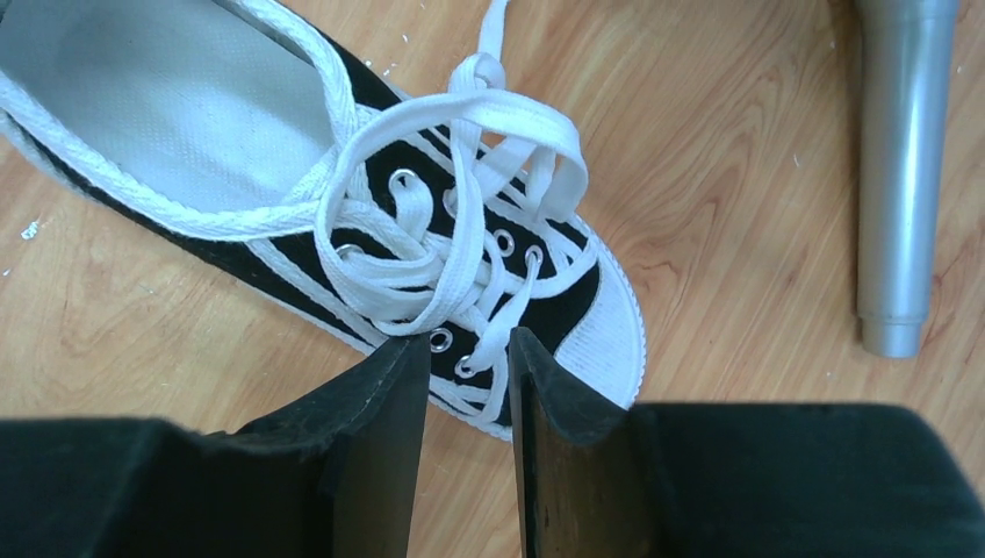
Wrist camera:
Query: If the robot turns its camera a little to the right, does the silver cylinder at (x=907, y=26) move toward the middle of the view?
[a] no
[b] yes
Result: b
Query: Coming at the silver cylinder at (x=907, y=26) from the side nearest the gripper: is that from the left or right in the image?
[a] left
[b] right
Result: a
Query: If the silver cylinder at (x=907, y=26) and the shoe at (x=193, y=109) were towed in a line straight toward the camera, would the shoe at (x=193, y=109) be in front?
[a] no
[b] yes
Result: b
